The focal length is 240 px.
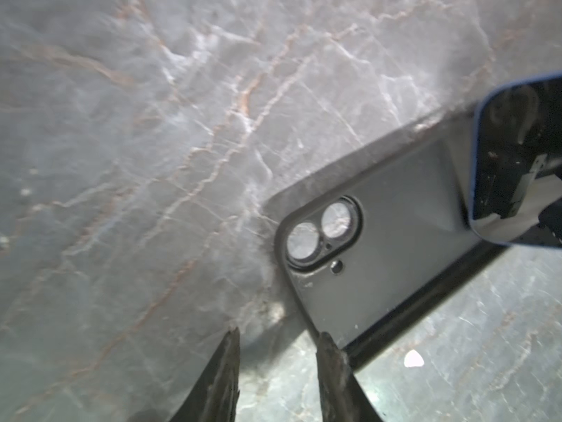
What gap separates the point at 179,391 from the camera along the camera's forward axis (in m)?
0.094

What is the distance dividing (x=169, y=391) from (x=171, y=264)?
0.047 m

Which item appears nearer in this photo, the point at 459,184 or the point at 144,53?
the point at 144,53

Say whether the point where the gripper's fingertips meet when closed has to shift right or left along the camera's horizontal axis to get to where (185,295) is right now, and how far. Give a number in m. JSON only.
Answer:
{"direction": "left", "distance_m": 0.035}

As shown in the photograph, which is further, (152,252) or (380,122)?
(380,122)

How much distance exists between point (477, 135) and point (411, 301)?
8.2cm

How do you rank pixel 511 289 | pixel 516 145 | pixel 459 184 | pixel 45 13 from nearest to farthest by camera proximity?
1. pixel 45 13
2. pixel 516 145
3. pixel 459 184
4. pixel 511 289

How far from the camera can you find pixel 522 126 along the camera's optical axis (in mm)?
101

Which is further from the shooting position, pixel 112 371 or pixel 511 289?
pixel 511 289

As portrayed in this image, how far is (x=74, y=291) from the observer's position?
8.1cm

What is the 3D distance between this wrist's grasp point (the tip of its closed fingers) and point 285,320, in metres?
0.012

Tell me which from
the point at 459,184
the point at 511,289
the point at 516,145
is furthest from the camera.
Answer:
the point at 511,289

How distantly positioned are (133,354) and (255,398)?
0.054 meters

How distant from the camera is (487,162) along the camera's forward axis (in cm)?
11.3

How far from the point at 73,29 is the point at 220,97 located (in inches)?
1.95

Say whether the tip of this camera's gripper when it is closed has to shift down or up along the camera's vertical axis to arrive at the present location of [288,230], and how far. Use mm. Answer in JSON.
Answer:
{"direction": "up", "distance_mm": 42}

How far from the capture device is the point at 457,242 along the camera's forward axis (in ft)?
0.428

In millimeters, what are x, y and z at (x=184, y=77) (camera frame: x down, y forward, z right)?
(-46, 86, -36)

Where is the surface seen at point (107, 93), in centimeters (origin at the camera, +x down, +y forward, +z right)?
(-3.8, 7.9, -6.0)

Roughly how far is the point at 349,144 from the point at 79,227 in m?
0.110

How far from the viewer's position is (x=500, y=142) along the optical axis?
0.352 ft

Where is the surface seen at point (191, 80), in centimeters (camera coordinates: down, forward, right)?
(-4.6, 8.7, -3.3)

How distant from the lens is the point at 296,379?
109 mm

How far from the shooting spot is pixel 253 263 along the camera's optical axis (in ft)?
0.324

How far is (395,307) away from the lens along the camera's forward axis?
0.122m

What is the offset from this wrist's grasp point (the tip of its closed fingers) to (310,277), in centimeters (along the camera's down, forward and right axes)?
(-2.2, 1.2, 1.6)

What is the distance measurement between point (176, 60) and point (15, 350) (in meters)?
0.108
